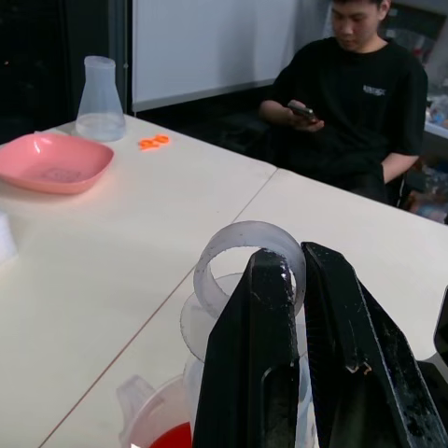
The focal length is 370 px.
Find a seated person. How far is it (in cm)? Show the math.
Pixel: (357, 94)
Edge pixels: (285, 66), (424, 115)
Apparent span = sqrt((424 - 285)**2 + (115 - 66)**2) = 147 px
Real span ~ 48.1 cm
Depth = focal length * real span / apparent span = 370 * 48.1 / 147 = 121.1 cm
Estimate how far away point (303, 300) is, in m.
0.09
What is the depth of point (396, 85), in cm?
110.2
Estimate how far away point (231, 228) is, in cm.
9.7
